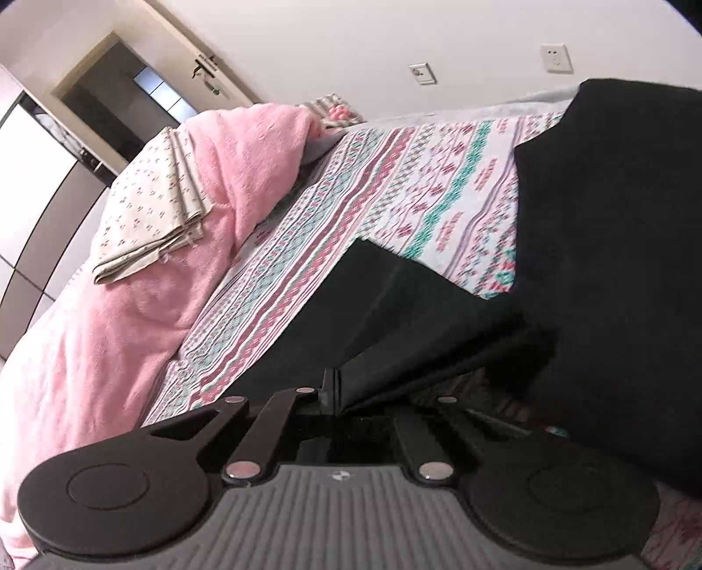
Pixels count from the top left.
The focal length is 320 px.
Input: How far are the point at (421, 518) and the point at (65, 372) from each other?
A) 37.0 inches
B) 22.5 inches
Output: B) 22.5 inches
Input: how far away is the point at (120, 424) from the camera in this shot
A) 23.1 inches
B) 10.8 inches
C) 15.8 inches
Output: C) 15.8 inches
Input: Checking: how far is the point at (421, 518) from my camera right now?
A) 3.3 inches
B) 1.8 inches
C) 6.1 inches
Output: B) 1.8 inches
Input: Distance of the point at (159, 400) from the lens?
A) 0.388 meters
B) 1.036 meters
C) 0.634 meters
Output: A) 0.388 meters
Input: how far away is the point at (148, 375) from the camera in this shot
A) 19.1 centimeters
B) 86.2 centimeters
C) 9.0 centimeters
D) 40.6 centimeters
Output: D) 40.6 centimeters
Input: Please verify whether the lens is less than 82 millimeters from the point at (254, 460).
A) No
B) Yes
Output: B) Yes
